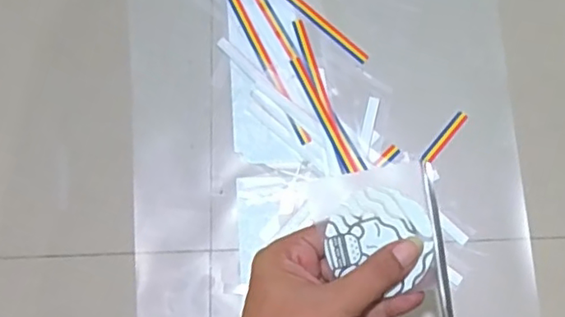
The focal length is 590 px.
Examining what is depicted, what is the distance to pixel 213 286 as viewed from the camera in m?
0.53

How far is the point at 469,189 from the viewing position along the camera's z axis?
1.719 feet

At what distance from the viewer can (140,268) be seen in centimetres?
53.4

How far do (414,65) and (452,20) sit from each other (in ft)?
0.19

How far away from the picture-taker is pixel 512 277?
50.1 cm

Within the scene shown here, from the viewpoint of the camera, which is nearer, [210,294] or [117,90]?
[210,294]

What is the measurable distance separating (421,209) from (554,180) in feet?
0.72

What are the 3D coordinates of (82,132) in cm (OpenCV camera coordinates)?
(-19.0, -2.3, 59.2)

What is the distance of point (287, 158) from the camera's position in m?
0.55

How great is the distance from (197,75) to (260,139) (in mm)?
87

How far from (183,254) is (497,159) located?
0.30 m

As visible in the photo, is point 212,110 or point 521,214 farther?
point 212,110

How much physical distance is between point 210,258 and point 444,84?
0.888ft

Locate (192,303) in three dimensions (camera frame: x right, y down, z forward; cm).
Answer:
(-8.0, 13.0, 52.8)

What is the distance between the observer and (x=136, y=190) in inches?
21.90

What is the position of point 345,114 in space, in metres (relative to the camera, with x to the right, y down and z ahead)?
(0.060, -0.040, 0.554)

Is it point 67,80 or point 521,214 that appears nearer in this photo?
point 521,214

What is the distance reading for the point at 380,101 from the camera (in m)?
0.56

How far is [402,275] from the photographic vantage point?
350 millimetres

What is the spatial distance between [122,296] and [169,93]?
194mm

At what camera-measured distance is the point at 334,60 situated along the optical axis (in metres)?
0.57
